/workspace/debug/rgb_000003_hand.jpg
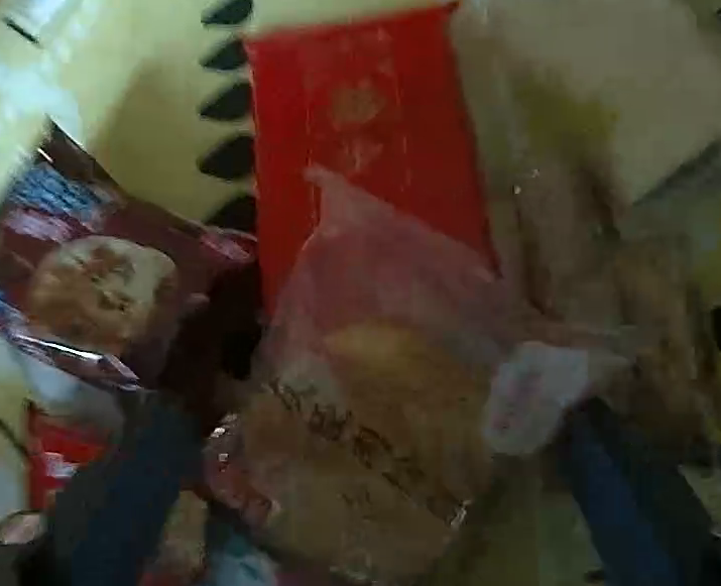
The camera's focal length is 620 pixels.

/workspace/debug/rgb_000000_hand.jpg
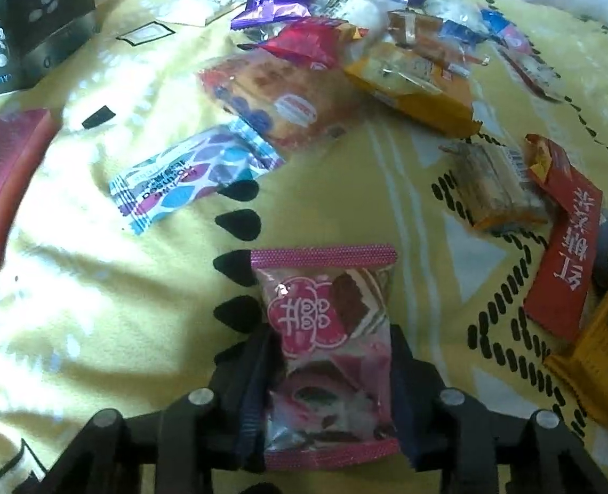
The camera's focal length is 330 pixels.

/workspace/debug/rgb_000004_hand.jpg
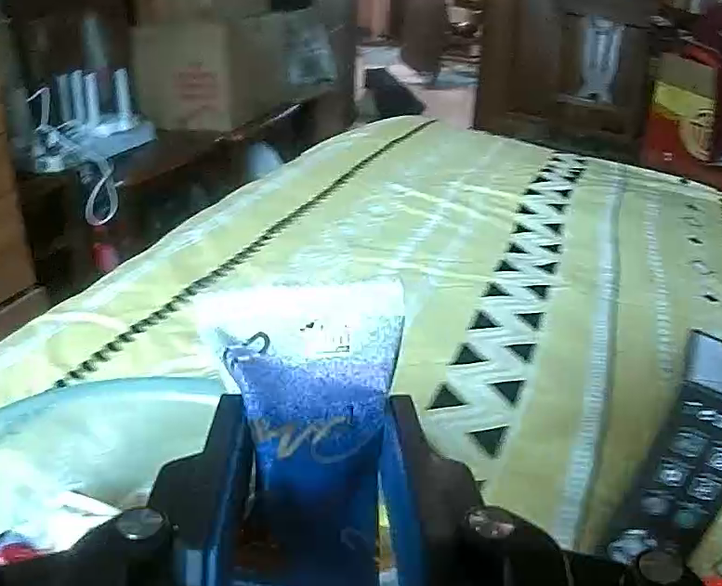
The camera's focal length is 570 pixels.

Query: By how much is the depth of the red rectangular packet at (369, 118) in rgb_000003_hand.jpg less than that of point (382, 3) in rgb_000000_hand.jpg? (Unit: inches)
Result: 1.7
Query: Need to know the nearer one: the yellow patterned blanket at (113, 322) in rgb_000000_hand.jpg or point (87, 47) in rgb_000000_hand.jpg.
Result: yellow patterned blanket at (113, 322) in rgb_000000_hand.jpg
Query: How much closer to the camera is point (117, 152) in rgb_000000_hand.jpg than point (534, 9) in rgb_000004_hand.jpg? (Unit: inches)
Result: 65.8
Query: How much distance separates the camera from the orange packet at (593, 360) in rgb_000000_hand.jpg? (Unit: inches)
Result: 3.9
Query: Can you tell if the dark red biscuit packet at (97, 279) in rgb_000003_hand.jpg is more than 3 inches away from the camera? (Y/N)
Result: Y.
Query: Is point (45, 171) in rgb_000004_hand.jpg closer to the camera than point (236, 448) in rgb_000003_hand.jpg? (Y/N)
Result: N.
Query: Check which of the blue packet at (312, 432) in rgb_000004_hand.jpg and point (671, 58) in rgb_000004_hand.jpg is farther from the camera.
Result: point (671, 58) in rgb_000004_hand.jpg
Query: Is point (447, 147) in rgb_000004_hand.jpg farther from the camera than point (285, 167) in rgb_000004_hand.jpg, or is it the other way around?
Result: point (447, 147) in rgb_000004_hand.jpg
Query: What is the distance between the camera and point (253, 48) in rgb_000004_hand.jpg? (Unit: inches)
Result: 61.0
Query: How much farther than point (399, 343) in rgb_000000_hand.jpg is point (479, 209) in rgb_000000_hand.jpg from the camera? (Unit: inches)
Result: 1.5
